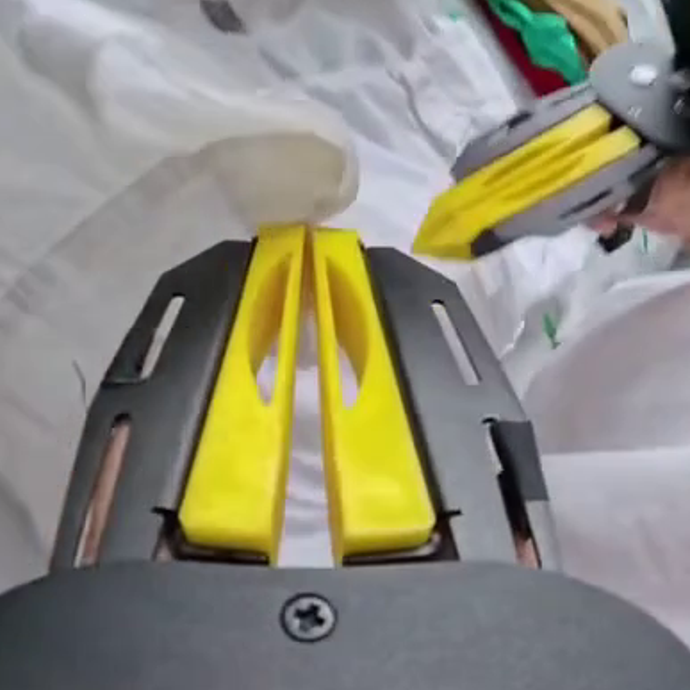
**Give me the range from the camera to the spot at pixel (109, 400). Report lengths in centimetres.**
Around 7.8 centimeters.

**How far back from the lens is the spot at pixel (487, 640) (centimetres)?**
Around 5.2 centimeters.

**Out of the spot at pixel (444, 443) and the spot at pixel (676, 138), which one is the farther away?**
The spot at pixel (676, 138).

**depth of the spot at pixel (610, 138)
Report lengths in centimetres.**
Around 18.3 centimeters.

**Depth estimate for the spot at pixel (248, 510), please. Report lengths in centimetres.**
Around 6.9 centimeters.

**At what distance from the camera does the spot at pixel (45, 516) appear (centimetres)?**
Around 21.0 centimeters.

**How far is the spot at pixel (676, 138) away from the spot at pixel (610, 138) (centimetres)?**
Around 2.9 centimeters.

**How far apart are the spot at pixel (248, 510) and the spot at pixel (444, 443) in real space, point to point (centimetres)?**
Around 3.1 centimeters.

